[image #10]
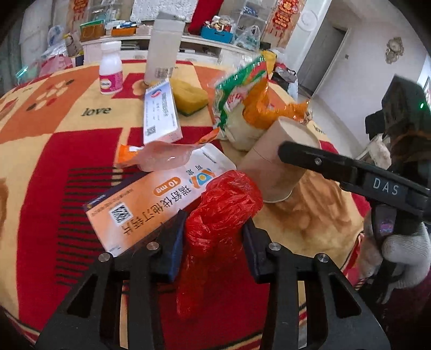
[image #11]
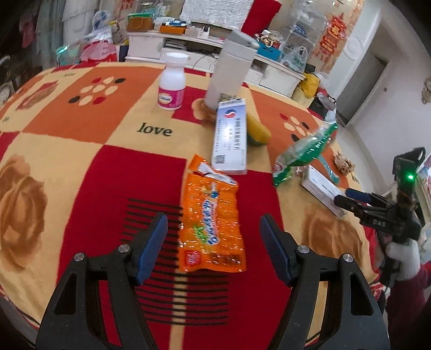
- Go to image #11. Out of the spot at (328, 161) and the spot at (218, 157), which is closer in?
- The spot at (218, 157)
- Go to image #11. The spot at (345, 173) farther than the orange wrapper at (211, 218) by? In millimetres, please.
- 139 mm
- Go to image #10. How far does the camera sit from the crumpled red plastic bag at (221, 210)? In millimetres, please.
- 103 mm
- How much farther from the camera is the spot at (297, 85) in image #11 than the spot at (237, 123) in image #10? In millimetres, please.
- 1307 mm
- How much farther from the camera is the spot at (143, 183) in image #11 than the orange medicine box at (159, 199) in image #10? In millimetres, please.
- 55 mm
